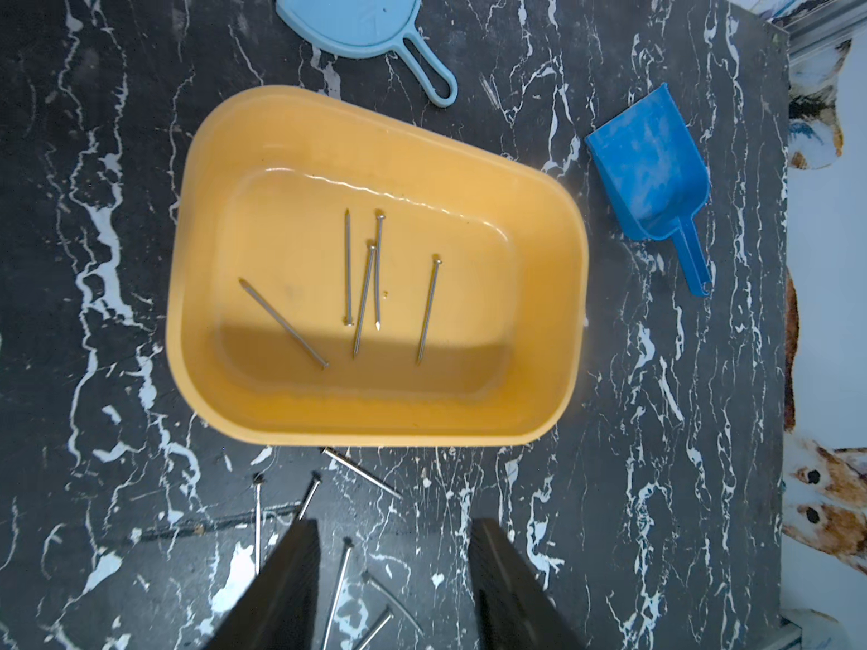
Relative to the TCP, is the storage box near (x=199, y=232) off to the right? no
How far are the pincers' tips from the pale blue handled pan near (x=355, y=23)? roughly 28.7 centimetres
How much do I need to move up or down, in my own frame, to center the gripper on the storage box? 4.4 centimetres up
Tell me whether the jaws would still fall short of the storage box once pushed 8.3 centimetres along their axis. yes
